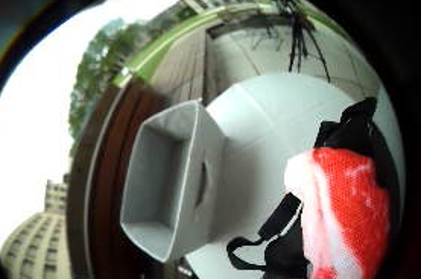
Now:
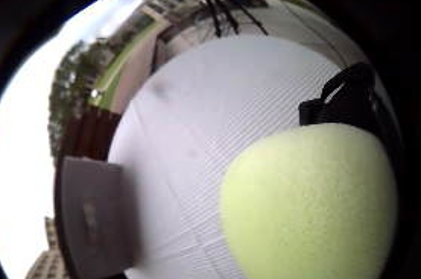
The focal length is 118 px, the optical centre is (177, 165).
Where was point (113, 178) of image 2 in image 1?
[224, 146]
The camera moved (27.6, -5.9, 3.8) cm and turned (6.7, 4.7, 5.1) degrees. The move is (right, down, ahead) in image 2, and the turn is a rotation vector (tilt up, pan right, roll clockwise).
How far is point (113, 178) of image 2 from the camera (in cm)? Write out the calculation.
Match in image 1: (224, 146)
Lens distortion: too large to triangulate
Estimated depth ≈ 29.3 cm
